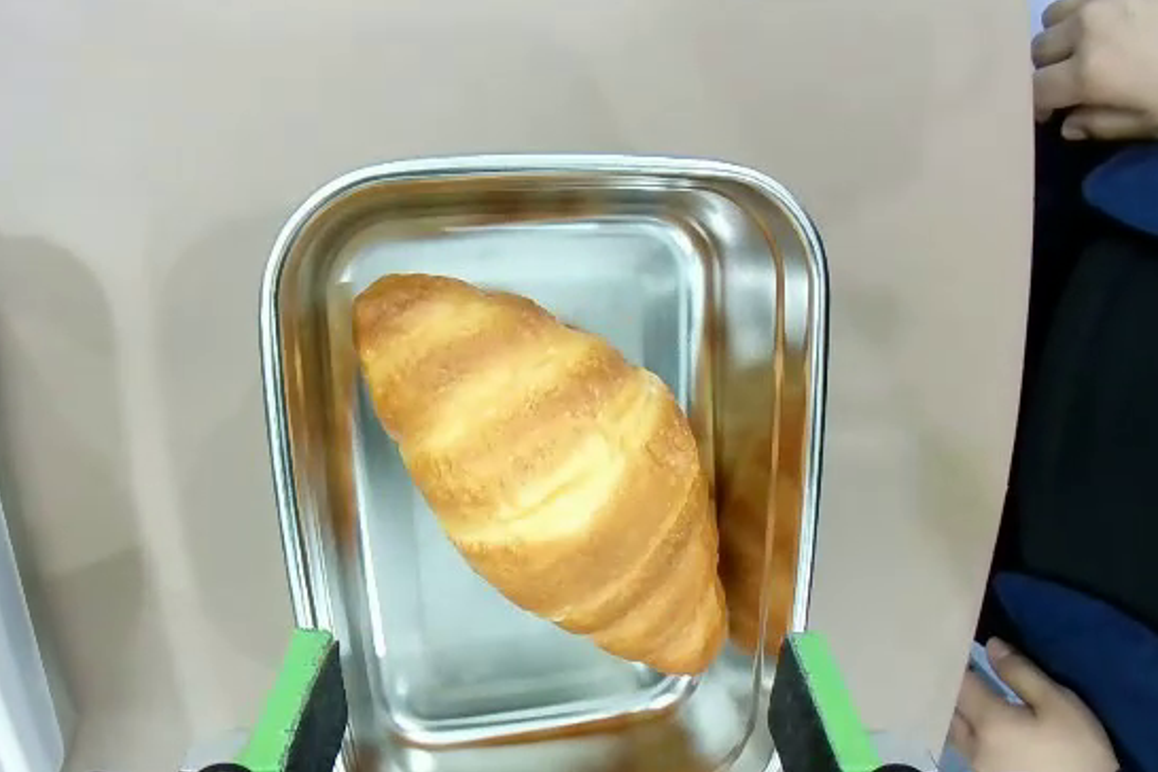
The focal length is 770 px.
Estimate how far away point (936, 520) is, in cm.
26.3
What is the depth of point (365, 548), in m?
0.219
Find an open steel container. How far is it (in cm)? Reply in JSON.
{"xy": [304, 548], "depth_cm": 16.5}
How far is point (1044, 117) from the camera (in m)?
0.329
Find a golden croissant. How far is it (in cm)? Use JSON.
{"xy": [546, 469], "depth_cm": 17.7}
